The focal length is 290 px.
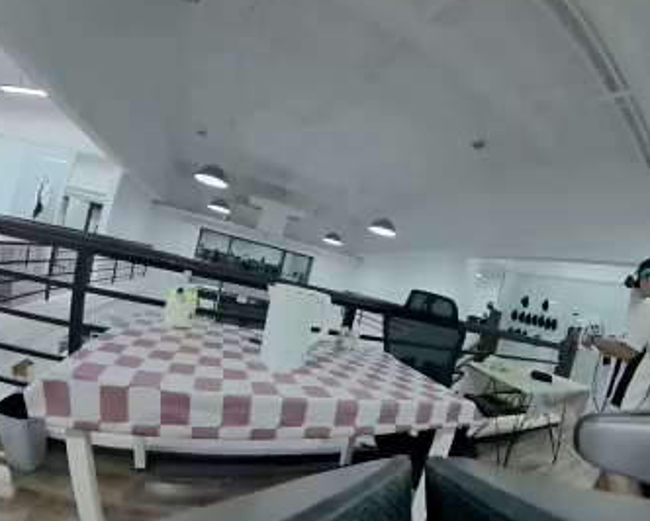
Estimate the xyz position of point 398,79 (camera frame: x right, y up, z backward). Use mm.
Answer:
(749, 2177, -3280)

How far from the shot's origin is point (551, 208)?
3.383 m

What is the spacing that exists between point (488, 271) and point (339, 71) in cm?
408.3

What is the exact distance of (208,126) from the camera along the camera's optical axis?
5344mm

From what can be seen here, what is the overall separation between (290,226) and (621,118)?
6.404m

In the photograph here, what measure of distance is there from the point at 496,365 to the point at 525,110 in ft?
9.614

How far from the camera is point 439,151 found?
4.316 meters

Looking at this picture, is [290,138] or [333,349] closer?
[333,349]

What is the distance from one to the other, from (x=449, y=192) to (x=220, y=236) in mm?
5073

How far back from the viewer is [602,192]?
8.893 feet

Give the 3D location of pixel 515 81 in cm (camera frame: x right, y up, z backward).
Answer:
(182.1, 198.5, -251.2)

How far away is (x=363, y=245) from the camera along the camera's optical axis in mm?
7081

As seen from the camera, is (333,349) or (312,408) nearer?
(312,408)

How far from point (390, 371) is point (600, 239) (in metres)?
3.498

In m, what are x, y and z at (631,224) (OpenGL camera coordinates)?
(3.449, 0.620, -2.299)

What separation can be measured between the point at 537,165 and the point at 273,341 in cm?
447.3

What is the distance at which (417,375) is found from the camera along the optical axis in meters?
1.158

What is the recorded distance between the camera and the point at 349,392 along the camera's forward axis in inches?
31.17

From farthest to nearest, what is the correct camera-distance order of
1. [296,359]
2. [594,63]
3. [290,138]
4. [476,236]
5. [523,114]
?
[290,138] > [476,236] > [523,114] > [594,63] > [296,359]

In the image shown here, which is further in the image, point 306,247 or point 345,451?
point 306,247

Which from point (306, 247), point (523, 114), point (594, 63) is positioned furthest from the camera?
point (306, 247)

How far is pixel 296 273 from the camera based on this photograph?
7.018 m

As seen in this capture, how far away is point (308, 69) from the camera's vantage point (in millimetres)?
3566
